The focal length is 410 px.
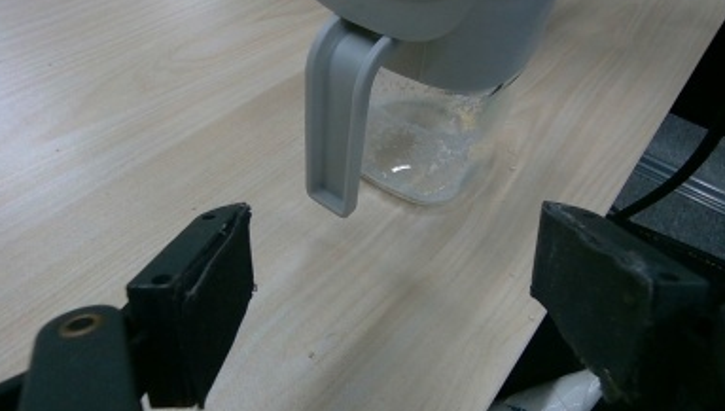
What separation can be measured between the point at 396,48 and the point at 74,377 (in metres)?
0.110

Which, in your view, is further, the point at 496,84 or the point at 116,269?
the point at 116,269

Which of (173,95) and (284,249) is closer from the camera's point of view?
(284,249)

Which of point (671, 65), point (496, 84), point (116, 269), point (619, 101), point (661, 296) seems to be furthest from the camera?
point (671, 65)

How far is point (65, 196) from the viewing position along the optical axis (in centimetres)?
18.9

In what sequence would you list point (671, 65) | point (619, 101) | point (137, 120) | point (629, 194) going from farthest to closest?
point (629, 194), point (671, 65), point (619, 101), point (137, 120)

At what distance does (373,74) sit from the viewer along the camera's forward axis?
12.3 cm

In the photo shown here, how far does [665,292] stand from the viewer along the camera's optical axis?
65mm

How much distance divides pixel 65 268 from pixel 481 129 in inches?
7.10

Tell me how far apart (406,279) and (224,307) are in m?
0.104

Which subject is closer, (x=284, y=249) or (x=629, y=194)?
(x=284, y=249)

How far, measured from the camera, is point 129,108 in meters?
0.230

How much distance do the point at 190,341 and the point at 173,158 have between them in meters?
0.164

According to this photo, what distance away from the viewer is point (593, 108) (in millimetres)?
254

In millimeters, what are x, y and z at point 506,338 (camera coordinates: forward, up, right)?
(162, -52, 56)

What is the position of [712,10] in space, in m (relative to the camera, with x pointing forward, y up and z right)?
(0.351, 0.169, 0.303)

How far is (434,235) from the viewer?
7.46 inches

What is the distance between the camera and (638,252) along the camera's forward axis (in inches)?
2.99

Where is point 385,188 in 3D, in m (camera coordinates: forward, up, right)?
(0.198, 0.008, 0.011)

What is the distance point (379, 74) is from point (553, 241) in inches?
3.60

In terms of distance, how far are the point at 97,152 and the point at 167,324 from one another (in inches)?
7.21

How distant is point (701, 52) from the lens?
0.306 m

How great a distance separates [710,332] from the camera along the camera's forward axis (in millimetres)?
65
